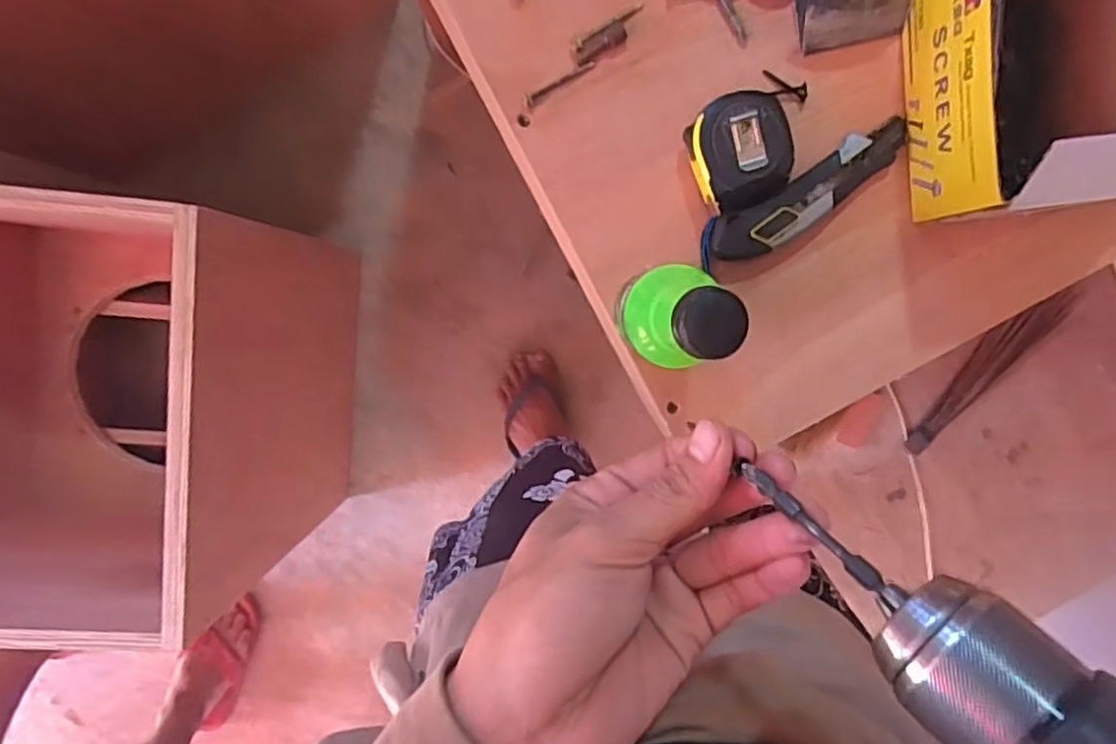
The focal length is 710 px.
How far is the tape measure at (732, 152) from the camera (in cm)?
45.9
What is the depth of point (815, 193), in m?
0.465
